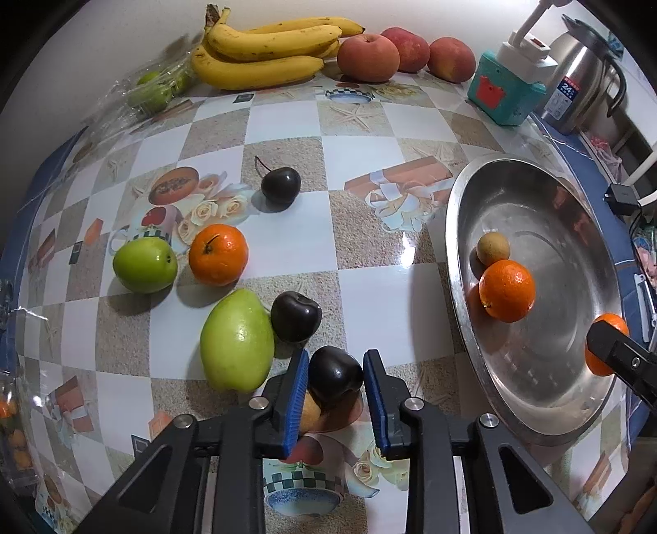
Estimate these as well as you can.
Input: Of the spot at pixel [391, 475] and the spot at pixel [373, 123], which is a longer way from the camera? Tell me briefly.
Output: The spot at pixel [373, 123] is further away.
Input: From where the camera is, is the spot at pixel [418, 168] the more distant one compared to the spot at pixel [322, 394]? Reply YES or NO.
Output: YES
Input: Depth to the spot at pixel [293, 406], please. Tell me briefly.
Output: I'd say 8.3 centimetres.
